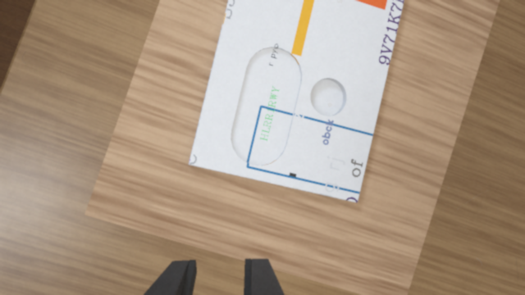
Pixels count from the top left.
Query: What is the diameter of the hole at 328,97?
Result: 2.8 centimetres
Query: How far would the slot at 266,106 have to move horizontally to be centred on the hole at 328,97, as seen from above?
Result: 4.7 centimetres
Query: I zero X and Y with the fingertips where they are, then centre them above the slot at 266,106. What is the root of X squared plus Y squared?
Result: 7.8 centimetres
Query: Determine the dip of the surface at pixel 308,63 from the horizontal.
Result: 0 degrees
